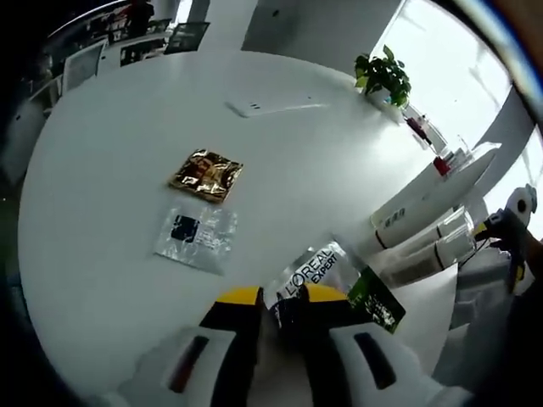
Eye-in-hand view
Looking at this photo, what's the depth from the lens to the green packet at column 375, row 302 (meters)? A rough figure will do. Around 0.15 meters.
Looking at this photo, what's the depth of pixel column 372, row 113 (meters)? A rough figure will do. Around 0.59 meters.
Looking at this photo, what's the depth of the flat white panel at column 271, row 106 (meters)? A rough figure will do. Around 0.31 meters.
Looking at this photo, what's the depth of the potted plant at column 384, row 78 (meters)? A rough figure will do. Around 0.60 meters.
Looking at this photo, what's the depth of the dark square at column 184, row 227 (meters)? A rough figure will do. Around 0.14 meters.
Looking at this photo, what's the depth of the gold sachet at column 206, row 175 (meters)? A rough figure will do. Around 0.18 meters.
